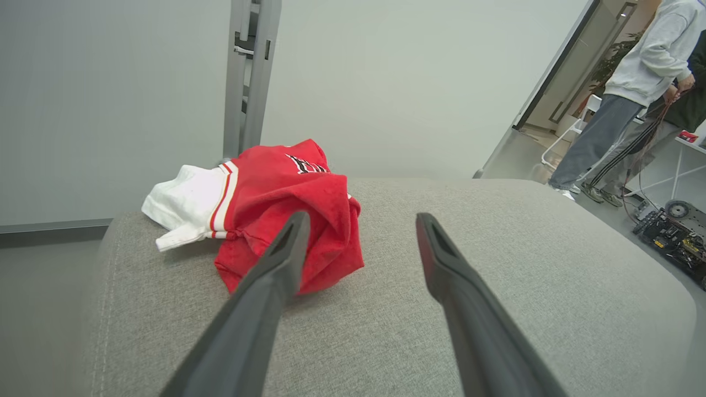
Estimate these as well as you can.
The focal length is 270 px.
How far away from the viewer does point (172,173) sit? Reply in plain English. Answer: Point (172,173) sits about 585 mm away.
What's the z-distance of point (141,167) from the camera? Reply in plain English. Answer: Maybe 547 mm.
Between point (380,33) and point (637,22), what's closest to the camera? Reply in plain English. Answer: The closer one is point (380,33).
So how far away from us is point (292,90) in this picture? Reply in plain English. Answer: Maybe 593 mm.
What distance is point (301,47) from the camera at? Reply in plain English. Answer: It's roughly 547 mm from the lens.
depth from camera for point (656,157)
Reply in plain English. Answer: 2205 mm.
